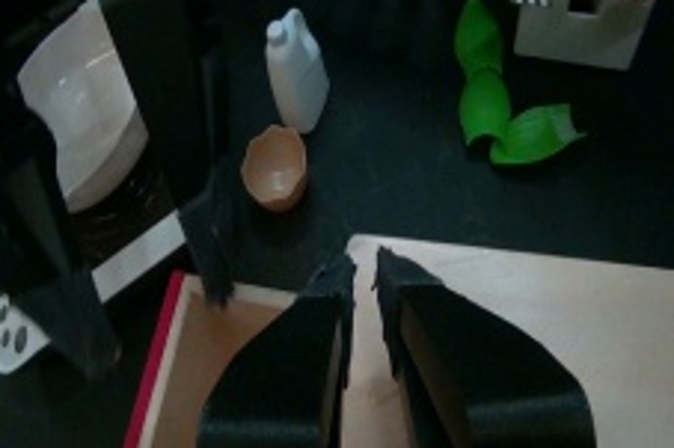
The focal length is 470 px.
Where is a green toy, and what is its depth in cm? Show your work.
Position in the image: (538, 134)
Edges: (455, 49), (545, 159)
Size in pixels = sqrt((545 - 455)**2 + (159 - 49)**2) = 142 px
Actual size ~ 8.6 cm
Depth = focal length * actual size / size in pixels = 470 * 8.6 / 142 = 28.5 cm
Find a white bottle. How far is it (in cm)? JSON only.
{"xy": [298, 75], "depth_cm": 29.1}
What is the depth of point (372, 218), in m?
0.29
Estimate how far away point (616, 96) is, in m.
0.29
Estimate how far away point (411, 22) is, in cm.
34.4
